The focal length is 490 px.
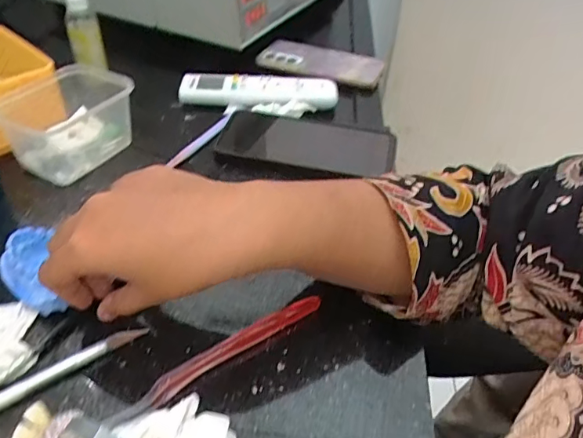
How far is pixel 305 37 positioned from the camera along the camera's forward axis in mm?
919

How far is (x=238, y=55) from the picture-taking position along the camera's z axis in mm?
635

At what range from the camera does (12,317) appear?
0.313m

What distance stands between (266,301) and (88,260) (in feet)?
0.411

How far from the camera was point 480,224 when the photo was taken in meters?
0.320

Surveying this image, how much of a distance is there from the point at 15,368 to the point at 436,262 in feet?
0.837

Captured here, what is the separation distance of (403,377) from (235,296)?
11.9cm

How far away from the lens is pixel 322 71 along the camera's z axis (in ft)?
2.130

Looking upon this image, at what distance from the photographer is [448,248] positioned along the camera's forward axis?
30.5cm

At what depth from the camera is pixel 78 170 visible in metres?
0.427

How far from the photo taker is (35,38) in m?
0.751

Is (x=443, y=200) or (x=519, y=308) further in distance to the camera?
(x=443, y=200)

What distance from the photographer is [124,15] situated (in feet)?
2.229

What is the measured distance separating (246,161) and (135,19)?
36.9 cm

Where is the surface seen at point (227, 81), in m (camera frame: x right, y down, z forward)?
(-0.073, -0.157, 0.563)

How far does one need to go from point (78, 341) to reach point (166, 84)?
1.566 feet

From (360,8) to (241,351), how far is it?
0.764 m

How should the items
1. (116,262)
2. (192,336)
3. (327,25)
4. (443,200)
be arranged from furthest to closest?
(327,25)
(192,336)
(443,200)
(116,262)

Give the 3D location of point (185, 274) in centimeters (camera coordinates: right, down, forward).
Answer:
(-5.6, 2.9, 26.2)

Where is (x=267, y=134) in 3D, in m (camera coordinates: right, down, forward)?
(-0.025, -0.088, 0.515)

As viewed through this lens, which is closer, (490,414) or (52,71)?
(52,71)

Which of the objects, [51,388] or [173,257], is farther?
[51,388]

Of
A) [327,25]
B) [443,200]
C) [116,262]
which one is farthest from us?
[327,25]
